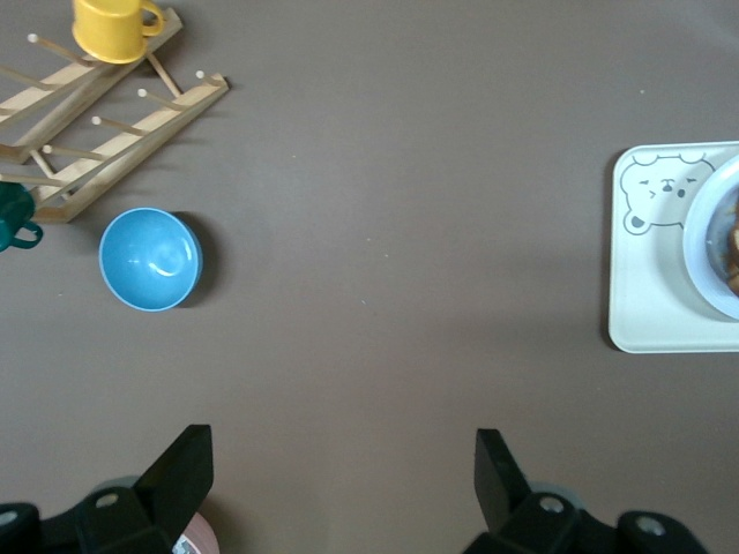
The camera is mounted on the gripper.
How far is the point at (x=221, y=221) from where the picture was taken?
A) 62 centimetres
B) 42 centimetres
C) 90 centimetres
A) 62 centimetres
What is the distance between the point at (x=470, y=402) and the point at (x=221, y=221), measured point to point?
A) 43 centimetres
B) 9 centimetres
C) 4 centimetres
D) 20 centimetres
A) 43 centimetres
What's the depth of the point at (x=657, y=455) in this frame?
A) 90 centimetres
B) 61 centimetres
B) 61 centimetres
